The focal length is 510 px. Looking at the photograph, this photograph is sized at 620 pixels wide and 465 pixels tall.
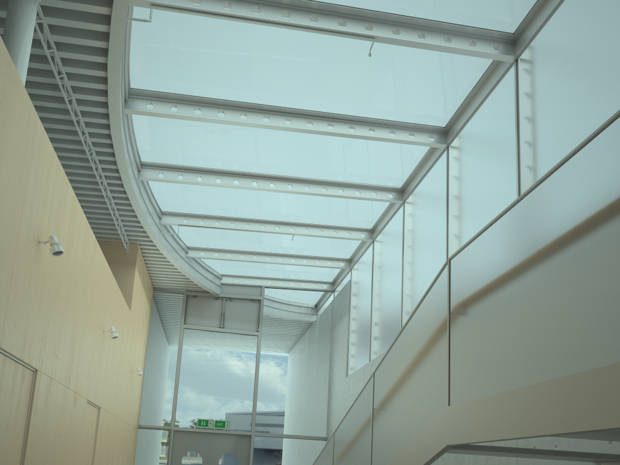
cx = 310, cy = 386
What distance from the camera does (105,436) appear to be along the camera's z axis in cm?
852

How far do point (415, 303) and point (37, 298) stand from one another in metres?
5.44

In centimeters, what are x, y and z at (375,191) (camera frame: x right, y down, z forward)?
(115, -343, 905)

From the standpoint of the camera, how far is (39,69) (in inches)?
222

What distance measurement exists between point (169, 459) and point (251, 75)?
346 inches

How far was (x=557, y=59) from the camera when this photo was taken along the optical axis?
507 centimetres

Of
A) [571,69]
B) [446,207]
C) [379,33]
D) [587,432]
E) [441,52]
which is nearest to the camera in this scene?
[587,432]

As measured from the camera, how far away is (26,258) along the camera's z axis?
14.6ft

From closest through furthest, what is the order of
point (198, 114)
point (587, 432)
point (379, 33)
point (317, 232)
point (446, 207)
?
1. point (587, 432)
2. point (379, 33)
3. point (198, 114)
4. point (446, 207)
5. point (317, 232)

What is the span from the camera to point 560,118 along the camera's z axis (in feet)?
16.2

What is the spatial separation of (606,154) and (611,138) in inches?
2.2

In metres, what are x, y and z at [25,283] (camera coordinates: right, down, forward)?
(-2.48, -0.90, 4.48)

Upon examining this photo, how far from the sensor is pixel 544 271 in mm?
2428

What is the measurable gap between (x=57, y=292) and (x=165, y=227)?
5440mm

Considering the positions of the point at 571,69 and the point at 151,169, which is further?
the point at 151,169

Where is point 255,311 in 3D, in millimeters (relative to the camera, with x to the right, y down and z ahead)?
(-1436, -1987, 13633)

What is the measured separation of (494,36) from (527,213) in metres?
4.48

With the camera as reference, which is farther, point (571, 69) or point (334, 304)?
point (334, 304)

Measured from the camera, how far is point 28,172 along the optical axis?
433 centimetres

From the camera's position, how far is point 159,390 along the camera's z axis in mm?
12776

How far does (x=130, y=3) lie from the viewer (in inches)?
198

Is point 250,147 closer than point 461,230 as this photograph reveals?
No

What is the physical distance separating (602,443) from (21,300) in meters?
4.93
